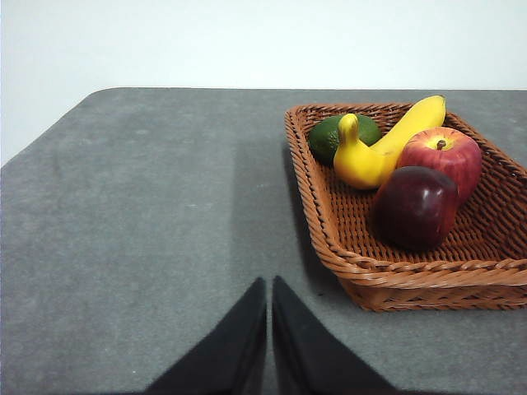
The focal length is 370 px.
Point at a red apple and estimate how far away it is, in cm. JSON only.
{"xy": [441, 155], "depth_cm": 31.4}
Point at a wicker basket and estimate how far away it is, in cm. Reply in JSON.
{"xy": [330, 235], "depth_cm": 23.3}
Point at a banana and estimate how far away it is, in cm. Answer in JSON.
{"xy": [383, 149], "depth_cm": 35.9}
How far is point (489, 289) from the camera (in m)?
0.25
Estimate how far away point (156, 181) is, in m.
0.41
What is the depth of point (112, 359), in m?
0.23
